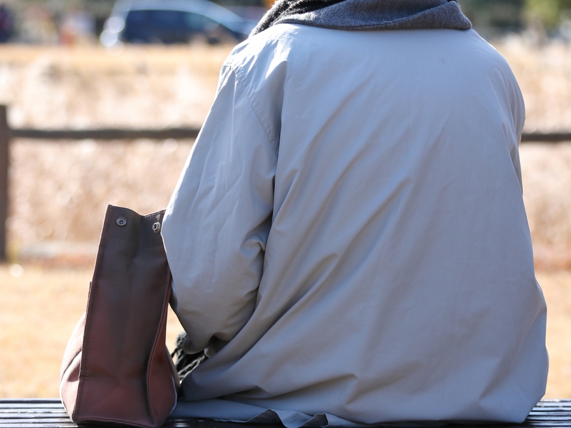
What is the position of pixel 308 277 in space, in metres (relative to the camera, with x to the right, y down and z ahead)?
(0.04, 0.11, 2.00)

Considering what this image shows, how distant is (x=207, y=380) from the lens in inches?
84.1

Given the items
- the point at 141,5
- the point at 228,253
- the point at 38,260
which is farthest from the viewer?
the point at 141,5

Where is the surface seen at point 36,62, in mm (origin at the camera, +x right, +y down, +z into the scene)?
(-1968, -1195, 9072)

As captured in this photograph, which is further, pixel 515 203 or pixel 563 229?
pixel 563 229

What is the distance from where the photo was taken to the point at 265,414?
81.2 inches

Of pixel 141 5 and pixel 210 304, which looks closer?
pixel 210 304

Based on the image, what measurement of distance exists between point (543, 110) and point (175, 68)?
3028 millimetres

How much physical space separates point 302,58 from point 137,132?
190 inches

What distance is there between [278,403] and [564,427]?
1.71 ft

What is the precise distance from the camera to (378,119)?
195 cm

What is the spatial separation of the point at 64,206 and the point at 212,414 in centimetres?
554

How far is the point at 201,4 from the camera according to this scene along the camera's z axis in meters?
30.5

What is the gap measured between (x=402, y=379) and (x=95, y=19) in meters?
49.2

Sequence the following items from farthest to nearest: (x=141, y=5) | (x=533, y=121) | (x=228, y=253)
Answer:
(x=141, y=5), (x=533, y=121), (x=228, y=253)

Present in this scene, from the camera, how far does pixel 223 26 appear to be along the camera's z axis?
22.3 meters

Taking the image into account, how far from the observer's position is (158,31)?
82.9 ft

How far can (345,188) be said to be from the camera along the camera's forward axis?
6.47 feet

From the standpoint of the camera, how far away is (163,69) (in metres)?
9.66

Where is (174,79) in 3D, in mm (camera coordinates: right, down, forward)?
(-863, -1046, 8991)

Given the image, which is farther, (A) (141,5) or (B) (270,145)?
(A) (141,5)

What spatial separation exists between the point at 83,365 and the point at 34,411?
303mm

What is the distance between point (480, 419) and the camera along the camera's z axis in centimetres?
211
